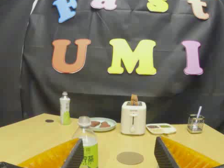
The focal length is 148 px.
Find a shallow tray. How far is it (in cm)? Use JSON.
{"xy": [161, 128], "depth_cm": 74.4}
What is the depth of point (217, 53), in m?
0.974
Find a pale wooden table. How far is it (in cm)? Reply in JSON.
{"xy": [25, 142], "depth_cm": 44.2}
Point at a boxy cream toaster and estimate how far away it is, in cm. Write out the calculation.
Pixel: (133, 118)
Edge pixels: (121, 117), (145, 118)
Size in pixels = √((145 - 121)² + (118 - 117)²) = 24 px
True size ≈ 11.8 cm
Depth = focal length · true size / size in pixels = 148 · 11.8 / 24 = 72.8 cm
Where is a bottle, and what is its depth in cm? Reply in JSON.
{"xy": [87, 151], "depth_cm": 27.5}
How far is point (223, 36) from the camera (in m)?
0.973
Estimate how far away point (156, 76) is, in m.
0.994
